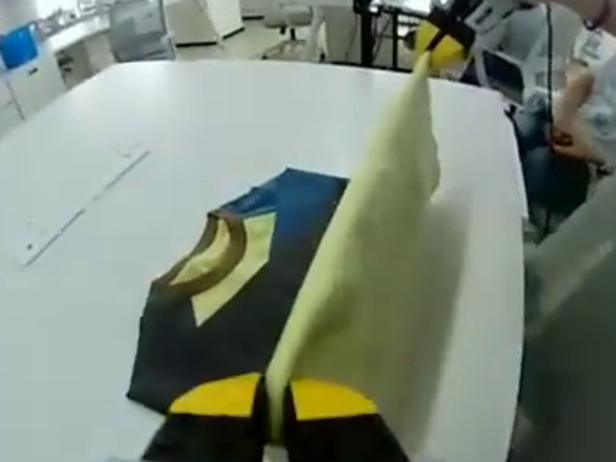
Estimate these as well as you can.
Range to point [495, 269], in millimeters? 360 mm
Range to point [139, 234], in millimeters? 423 mm
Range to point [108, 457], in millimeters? 227 mm
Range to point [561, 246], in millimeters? 311 mm
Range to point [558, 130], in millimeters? 853 mm
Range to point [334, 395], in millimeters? 100 mm
